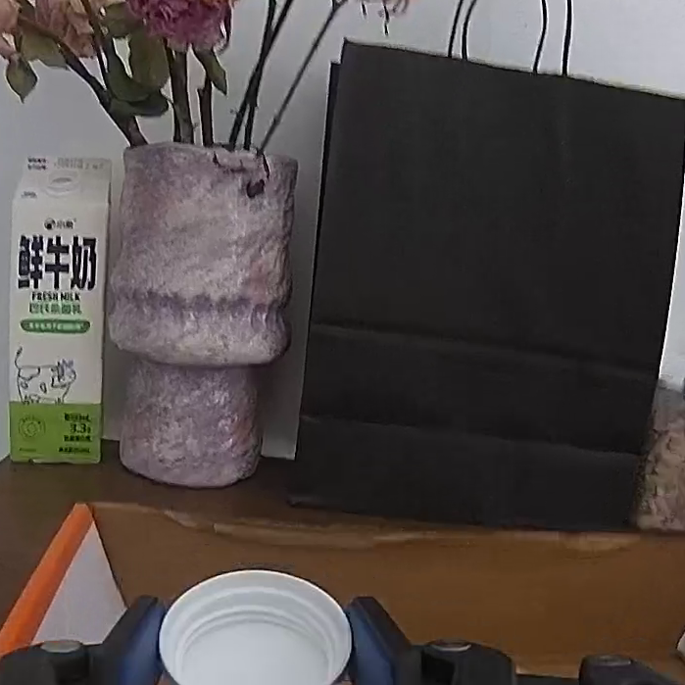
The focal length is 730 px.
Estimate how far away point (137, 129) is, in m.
0.470
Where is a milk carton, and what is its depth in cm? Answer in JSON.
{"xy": [65, 196], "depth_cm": 50.0}
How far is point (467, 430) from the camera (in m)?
0.498
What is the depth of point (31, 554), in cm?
41.9
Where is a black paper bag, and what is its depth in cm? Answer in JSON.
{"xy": [500, 214], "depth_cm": 46.1}
